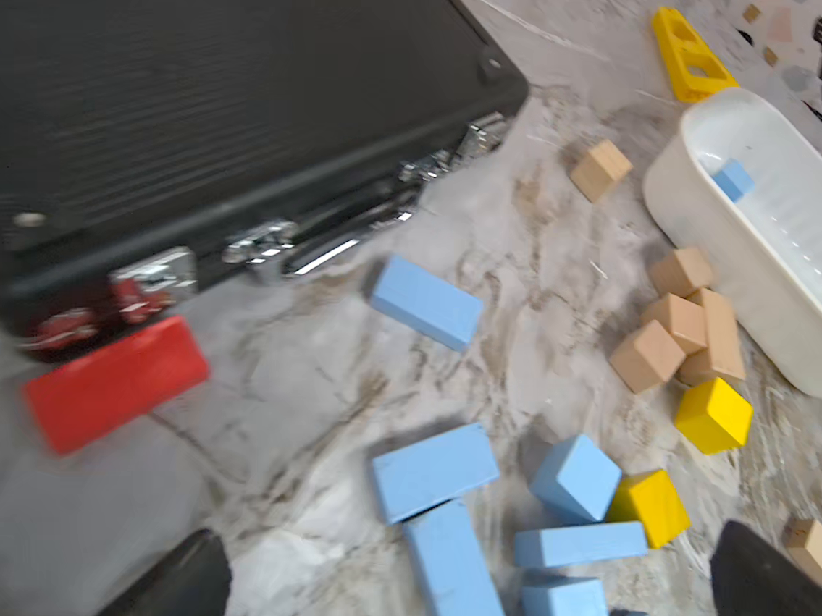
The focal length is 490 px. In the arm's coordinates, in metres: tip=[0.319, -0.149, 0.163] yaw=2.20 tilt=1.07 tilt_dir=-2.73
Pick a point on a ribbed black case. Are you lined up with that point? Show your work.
Ribbed black case: at (146, 64)
Where the gripper would land if lowered straight down: (344, 578)
Error right in the picture: about -0.123 m
Error up in the picture: about 0.184 m
Picture right, in the arm's axes = (cos(yaw), sin(yaw)) = (cos(2.20), sin(2.20)) = (-0.589, 0.808)
Picture up, in the arm's axes = (-sin(yaw), cos(yaw)) = (-0.808, -0.589)
Move = error right * picture right + error up * picture up = -0.123 * (-0.589, 0.808) + 0.184 * (-0.808, -0.589) = (-0.076, -0.208) m
Target = tip + move = (0.319, -0.149) + (-0.076, -0.208) = (0.243, -0.357) m
Distance to move = sqrt((-0.076)^2 + (-0.208)^2) = 0.221 m
Lined up (within 0.02 m)? 0.221 >= 0.02, so no
